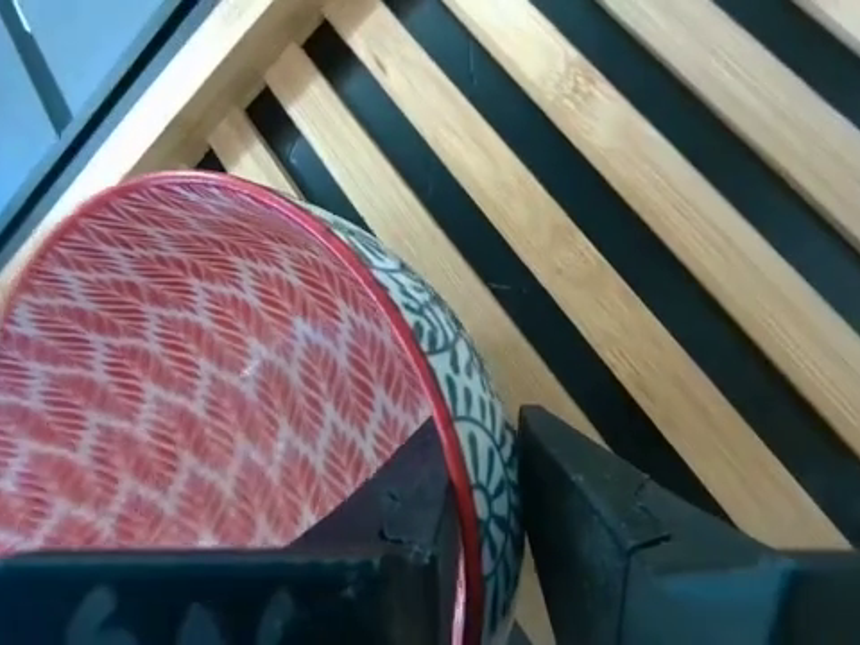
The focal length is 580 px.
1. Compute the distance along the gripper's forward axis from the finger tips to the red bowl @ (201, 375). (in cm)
~4.2 centimetres.
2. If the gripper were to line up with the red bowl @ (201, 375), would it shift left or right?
Left.
